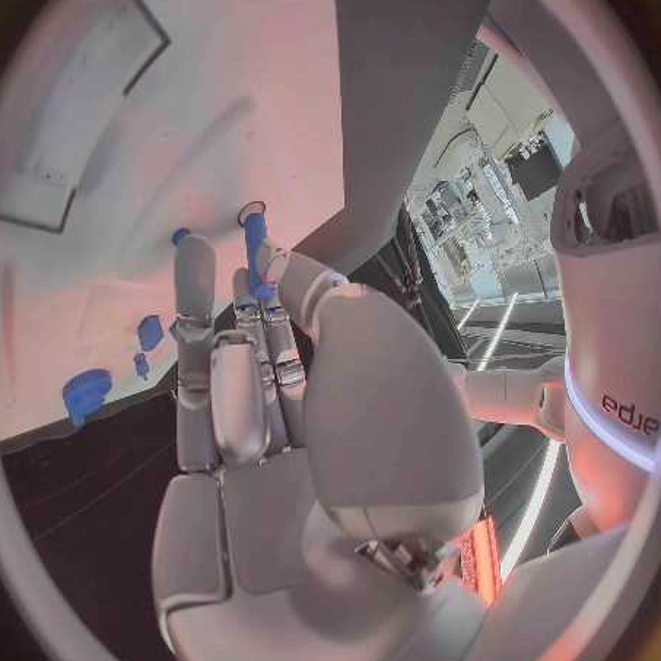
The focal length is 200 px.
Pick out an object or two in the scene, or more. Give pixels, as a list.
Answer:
- slim blue pin [254, 253]

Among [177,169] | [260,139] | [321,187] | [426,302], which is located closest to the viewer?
[177,169]

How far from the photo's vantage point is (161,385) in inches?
11.66

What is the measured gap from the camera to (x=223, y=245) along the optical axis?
0.137 meters

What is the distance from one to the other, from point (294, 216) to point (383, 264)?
53.7cm

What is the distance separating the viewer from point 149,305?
0.117 m

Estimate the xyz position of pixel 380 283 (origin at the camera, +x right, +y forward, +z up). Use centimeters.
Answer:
(17.2, 66.4, 13.0)

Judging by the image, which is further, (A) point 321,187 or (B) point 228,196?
(A) point 321,187

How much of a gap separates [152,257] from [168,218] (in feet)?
0.091

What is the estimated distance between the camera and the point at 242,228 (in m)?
0.136

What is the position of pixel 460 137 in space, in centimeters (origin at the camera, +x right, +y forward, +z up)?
(141.7, 145.7, 165.5)

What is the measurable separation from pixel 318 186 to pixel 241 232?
0.077 meters

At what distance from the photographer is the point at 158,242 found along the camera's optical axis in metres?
0.086

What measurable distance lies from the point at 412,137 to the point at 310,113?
0.151m

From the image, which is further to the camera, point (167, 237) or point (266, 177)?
point (266, 177)

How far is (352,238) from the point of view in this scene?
0.353 m

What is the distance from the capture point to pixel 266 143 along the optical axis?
9.0 centimetres

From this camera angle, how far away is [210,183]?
8.5 centimetres
